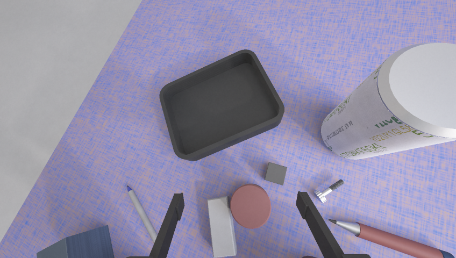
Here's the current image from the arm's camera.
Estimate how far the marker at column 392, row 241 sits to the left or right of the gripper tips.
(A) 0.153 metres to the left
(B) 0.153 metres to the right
B
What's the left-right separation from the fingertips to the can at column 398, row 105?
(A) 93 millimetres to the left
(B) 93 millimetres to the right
B
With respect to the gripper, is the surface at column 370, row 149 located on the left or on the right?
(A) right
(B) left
A
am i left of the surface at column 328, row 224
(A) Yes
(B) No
A
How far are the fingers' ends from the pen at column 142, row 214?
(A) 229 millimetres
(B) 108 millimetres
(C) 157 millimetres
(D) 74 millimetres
C
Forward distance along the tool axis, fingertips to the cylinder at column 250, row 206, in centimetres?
2.2 centimetres
